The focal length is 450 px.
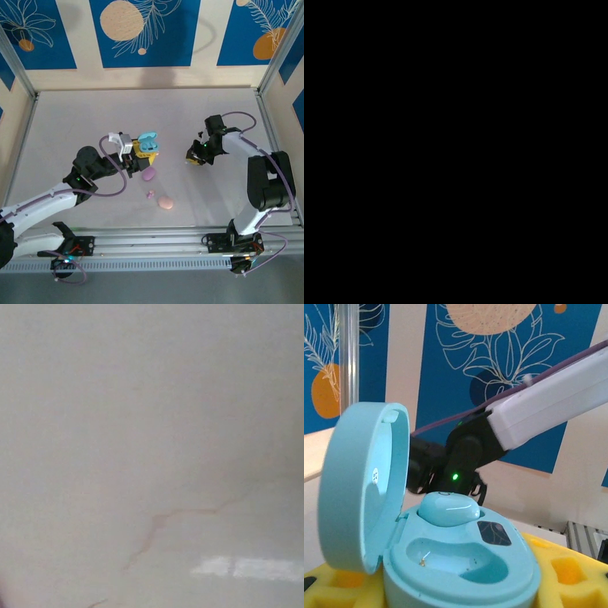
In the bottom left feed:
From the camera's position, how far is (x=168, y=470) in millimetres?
133

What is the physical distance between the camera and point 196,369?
11.8 cm

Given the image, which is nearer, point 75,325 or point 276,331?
point 276,331

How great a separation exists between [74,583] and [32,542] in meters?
0.02

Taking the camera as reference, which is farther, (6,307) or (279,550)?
(6,307)

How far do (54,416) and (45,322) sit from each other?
0.03 m

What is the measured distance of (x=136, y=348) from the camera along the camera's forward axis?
0.13 metres

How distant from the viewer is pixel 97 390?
0.454 feet

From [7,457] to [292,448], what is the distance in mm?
109

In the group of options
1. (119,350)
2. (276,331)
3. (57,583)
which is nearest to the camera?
(276,331)

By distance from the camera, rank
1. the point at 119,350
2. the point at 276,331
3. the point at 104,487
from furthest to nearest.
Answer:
the point at 104,487 > the point at 119,350 > the point at 276,331

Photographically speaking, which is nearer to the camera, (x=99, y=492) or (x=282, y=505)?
(x=282, y=505)

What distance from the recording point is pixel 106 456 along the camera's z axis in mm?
145

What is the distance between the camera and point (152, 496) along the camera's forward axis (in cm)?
14.0

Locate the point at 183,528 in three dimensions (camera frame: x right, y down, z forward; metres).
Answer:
(0.010, 0.022, 0.137)

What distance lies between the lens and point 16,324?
148 millimetres

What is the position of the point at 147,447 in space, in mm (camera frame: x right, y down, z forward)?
(-1, -2, 135)

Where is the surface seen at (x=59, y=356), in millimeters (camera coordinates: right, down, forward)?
(-28, -30, 142)

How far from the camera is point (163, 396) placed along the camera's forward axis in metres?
0.13

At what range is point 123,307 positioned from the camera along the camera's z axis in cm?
12.4

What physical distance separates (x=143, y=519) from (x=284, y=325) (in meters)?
0.07

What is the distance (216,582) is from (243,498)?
3.1 centimetres
